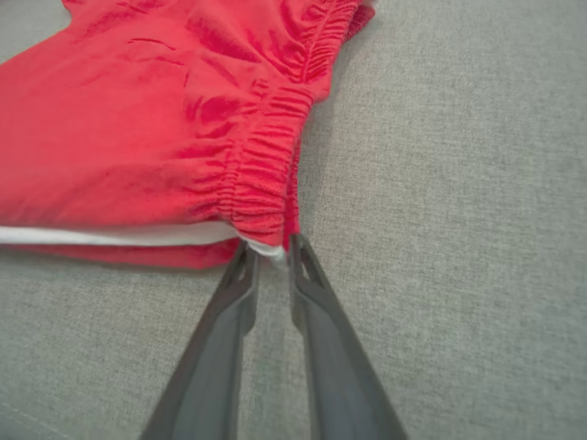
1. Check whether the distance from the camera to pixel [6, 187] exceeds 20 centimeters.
No.
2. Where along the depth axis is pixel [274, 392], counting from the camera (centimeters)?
9.8 centimeters.
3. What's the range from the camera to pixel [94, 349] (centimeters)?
11.0 centimeters.
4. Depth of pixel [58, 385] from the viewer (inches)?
4.1 inches.
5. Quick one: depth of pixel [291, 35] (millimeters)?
148 millimeters.
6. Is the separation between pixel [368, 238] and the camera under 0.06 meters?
No.
